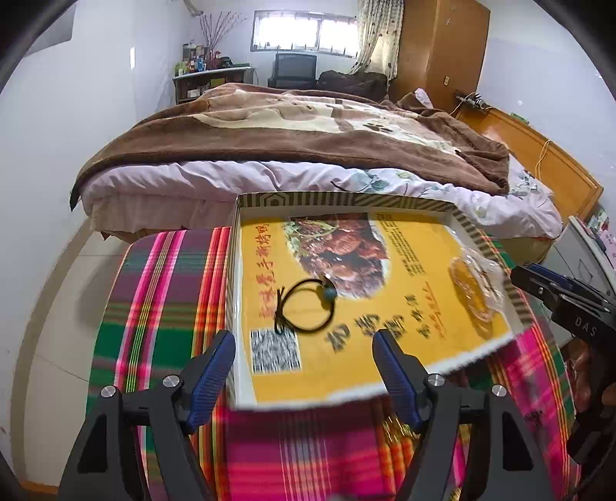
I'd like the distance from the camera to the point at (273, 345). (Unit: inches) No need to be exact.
7 in
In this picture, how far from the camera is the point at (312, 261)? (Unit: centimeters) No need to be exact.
25 cm
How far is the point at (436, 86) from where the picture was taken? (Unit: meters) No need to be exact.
1.30 m
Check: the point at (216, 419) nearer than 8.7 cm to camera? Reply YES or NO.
NO
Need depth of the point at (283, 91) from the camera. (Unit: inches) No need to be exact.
54 in
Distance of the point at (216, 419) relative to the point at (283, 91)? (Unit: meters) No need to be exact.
1.87 m
